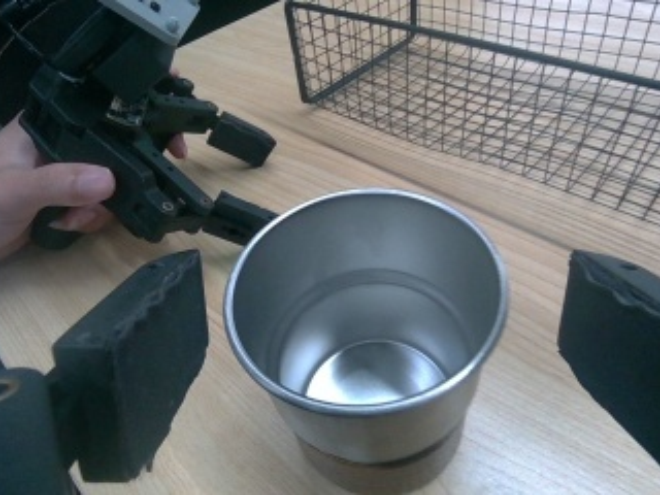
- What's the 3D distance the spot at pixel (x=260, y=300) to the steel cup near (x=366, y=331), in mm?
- around 54 mm
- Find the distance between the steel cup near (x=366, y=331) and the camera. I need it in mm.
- around 186 mm
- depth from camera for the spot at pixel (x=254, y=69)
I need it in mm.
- around 430 mm
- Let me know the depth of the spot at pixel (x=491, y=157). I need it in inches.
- around 11.2 in
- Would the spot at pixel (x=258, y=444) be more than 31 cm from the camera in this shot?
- no
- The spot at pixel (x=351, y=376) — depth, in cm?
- around 18.1 cm
